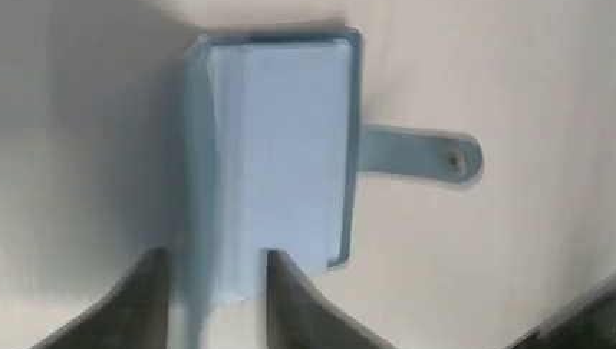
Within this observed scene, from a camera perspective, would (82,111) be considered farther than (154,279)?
Yes

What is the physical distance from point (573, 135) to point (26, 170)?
400mm

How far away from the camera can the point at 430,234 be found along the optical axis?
354 millimetres

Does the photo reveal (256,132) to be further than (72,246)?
Yes

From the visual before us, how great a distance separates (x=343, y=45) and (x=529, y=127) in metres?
0.196

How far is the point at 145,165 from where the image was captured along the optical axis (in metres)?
0.203

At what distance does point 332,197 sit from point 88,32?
5.36 inches

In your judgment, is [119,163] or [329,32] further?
[329,32]

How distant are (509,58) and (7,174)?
29.0 centimetres

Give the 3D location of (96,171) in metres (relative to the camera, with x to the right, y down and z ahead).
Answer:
(-0.068, -0.001, 0.190)

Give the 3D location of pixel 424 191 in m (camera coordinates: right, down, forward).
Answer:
(0.060, 0.009, 0.338)

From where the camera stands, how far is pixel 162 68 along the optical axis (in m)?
0.200

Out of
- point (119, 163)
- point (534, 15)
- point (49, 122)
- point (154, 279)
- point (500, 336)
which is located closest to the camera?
point (154, 279)

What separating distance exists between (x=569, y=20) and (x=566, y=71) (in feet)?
0.107

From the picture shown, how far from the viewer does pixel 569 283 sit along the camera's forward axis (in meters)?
0.537

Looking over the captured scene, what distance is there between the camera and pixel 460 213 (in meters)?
0.371

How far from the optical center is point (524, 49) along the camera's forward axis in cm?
38.0

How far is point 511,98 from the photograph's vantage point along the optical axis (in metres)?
0.384

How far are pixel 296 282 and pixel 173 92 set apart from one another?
4.29 inches

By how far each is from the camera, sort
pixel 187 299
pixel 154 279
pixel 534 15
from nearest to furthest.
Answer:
pixel 154 279 → pixel 187 299 → pixel 534 15

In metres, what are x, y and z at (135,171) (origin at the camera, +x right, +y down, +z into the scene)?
(-0.058, -0.001, 0.201)

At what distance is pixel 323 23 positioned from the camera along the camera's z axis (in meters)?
0.251

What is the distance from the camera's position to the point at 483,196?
1.272 feet
